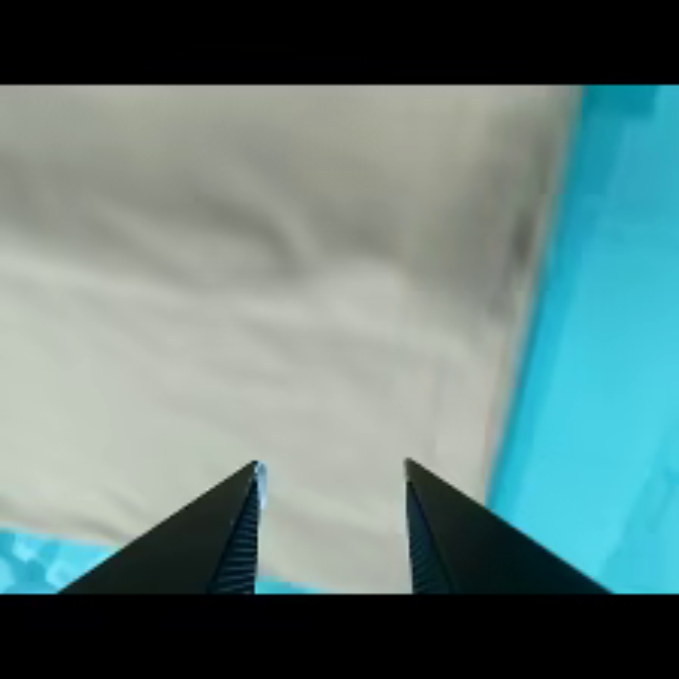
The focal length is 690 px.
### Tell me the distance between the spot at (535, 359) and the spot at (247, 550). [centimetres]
13.5 centimetres

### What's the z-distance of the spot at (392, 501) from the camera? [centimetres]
30.0 centimetres

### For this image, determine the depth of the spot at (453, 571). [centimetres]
12.7 centimetres

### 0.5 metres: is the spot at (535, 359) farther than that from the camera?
no

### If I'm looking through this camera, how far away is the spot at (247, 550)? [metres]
0.147 metres

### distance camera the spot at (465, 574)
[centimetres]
12.4 centimetres

